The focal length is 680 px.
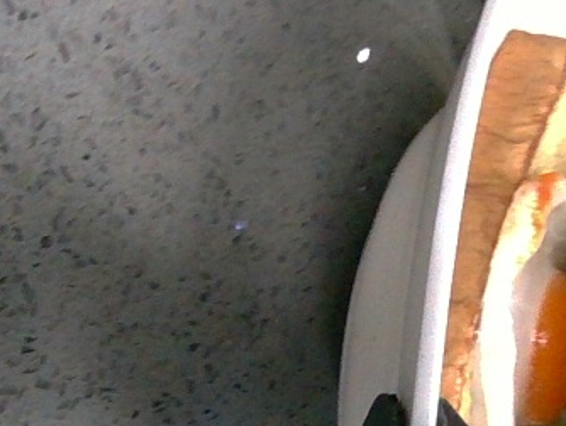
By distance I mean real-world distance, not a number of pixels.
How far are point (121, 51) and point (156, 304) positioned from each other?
4.7cm

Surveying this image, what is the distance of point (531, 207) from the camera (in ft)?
0.461

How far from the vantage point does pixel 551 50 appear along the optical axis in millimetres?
140

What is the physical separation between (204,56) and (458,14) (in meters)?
0.102

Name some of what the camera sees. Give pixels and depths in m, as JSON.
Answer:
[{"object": "orange yolk", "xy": [558, 348], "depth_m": 0.145}]

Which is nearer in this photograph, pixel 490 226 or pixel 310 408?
pixel 490 226

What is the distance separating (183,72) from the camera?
134 mm

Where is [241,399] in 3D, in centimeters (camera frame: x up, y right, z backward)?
(-4.3, -1.0, -15.4)

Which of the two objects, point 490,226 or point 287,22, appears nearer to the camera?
point 490,226

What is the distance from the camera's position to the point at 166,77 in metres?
0.131

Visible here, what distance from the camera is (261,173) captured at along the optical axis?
152 millimetres

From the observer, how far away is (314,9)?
0.159 meters

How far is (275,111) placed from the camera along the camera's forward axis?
15.3 centimetres

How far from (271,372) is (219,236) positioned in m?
0.038

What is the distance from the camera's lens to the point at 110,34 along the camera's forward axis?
0.121m

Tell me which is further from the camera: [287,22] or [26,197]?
[287,22]

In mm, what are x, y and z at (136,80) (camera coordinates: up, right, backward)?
(23, -26, -126)
